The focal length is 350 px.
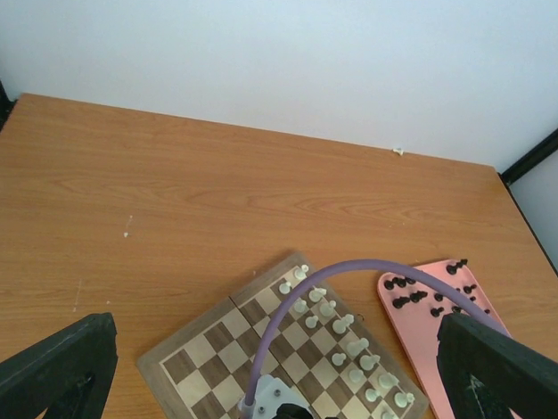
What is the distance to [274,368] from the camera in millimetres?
454

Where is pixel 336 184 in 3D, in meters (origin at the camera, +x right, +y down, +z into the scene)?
(0.119, -0.053, 0.727)

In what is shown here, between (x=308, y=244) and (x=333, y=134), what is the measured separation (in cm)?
29.8

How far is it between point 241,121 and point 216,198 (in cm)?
20.6

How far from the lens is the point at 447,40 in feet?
2.058

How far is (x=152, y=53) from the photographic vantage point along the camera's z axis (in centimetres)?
59.1

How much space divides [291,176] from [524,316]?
0.523 meters

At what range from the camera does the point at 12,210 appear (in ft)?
1.624

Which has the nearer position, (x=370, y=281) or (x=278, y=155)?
(x=370, y=281)

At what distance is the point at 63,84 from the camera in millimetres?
621

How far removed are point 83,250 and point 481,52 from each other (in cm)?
76.9

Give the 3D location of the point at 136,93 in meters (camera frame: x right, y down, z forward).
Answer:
(-0.269, -0.220, 0.652)

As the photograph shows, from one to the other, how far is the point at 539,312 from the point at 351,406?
48.1 centimetres

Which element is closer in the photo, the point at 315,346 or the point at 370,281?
the point at 315,346

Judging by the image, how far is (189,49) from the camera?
59.3 centimetres

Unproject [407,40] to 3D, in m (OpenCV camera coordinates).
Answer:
(0.230, -0.301, 0.619)

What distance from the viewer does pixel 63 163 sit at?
22.26 inches

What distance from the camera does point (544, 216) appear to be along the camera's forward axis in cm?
88.6

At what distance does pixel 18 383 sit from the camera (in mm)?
60

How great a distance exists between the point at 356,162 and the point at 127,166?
47.5cm

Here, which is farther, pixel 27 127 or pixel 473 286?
pixel 473 286

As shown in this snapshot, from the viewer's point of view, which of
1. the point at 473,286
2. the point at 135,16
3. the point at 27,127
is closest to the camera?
the point at 135,16

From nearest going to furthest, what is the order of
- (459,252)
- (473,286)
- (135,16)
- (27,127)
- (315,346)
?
(315,346) < (135,16) < (27,127) < (473,286) < (459,252)
